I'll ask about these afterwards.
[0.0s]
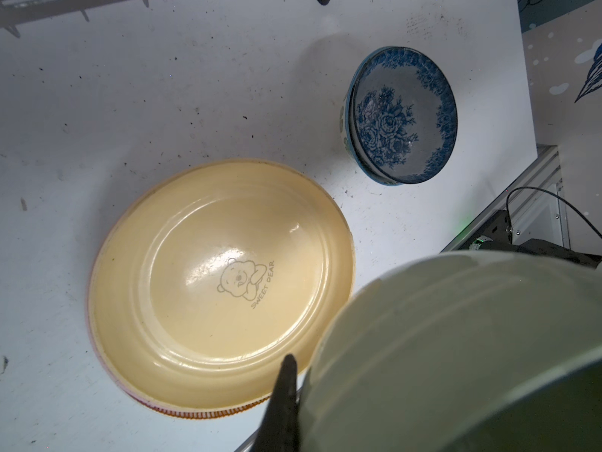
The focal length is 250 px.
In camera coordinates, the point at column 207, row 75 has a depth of twenty-two centimetres.
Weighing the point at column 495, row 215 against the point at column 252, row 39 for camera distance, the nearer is the point at column 252, row 39.
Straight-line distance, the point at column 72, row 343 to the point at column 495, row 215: fifty-seven centimetres.
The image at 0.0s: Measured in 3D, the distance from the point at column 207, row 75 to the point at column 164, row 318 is nineteen centimetres.
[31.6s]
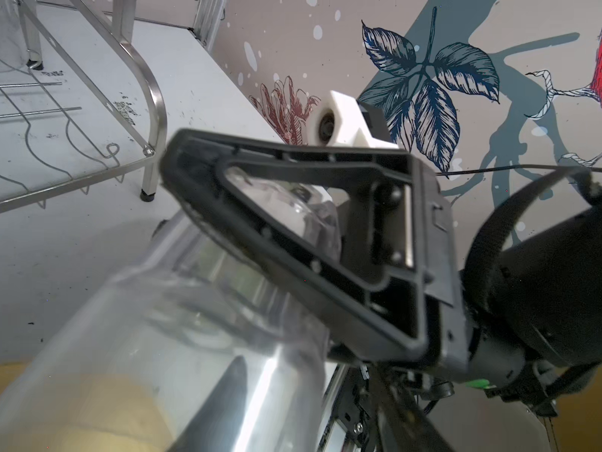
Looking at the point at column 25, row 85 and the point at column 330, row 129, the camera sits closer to the point at column 330, row 129.
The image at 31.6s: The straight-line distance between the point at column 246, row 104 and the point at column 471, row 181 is fifty-two centimetres.
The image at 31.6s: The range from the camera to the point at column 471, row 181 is fifty-one centimetres.
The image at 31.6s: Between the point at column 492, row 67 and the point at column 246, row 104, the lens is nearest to the point at column 492, row 67.
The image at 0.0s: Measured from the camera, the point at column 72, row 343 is twenty-one centimetres away.
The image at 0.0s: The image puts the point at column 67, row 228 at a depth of twenty centimetres.
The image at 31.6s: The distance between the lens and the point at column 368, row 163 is nine centimetres.
